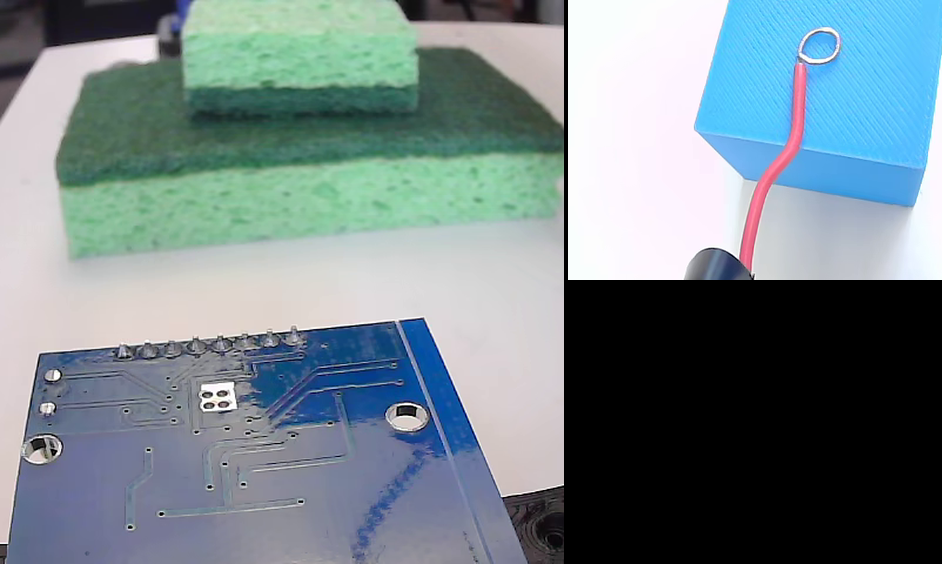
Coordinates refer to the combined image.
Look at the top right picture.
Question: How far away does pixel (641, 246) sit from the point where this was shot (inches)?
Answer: 7.5 in

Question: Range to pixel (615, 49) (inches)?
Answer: 8.3 in

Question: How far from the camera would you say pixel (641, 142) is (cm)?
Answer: 19.9 cm

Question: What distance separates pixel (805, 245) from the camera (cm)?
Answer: 17.8 cm

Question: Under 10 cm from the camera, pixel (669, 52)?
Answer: no

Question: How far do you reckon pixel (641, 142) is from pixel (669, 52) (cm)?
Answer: 3.1 cm

